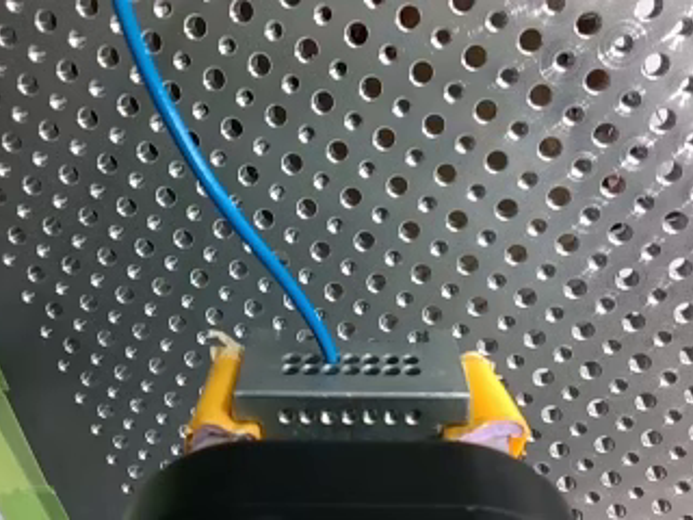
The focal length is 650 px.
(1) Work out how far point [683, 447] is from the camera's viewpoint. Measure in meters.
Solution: 0.291 m
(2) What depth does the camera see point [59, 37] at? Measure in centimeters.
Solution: 26.7 cm
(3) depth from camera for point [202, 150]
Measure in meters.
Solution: 0.276 m
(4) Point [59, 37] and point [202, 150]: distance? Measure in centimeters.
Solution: 7.1 cm
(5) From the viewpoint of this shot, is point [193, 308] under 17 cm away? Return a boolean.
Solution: false
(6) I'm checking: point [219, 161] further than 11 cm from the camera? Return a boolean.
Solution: true
